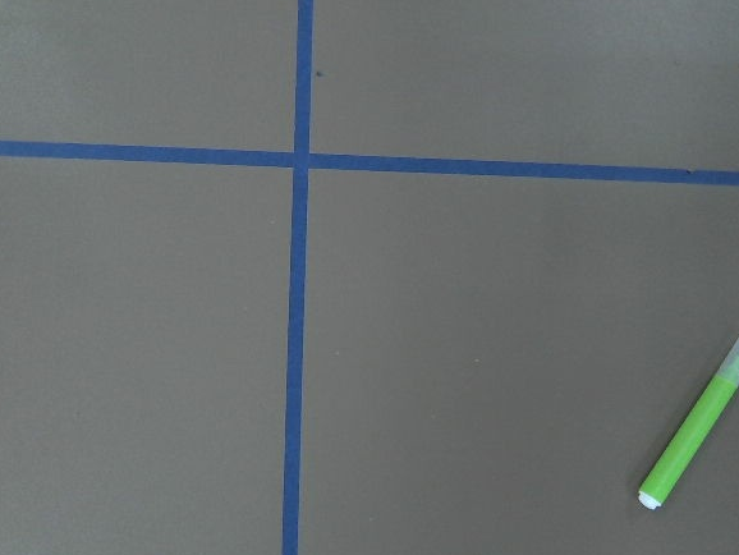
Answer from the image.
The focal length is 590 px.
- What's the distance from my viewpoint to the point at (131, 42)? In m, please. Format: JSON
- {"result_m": 0.388}
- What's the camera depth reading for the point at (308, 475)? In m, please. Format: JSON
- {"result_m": 0.380}
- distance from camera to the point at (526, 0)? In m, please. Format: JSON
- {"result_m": 0.413}
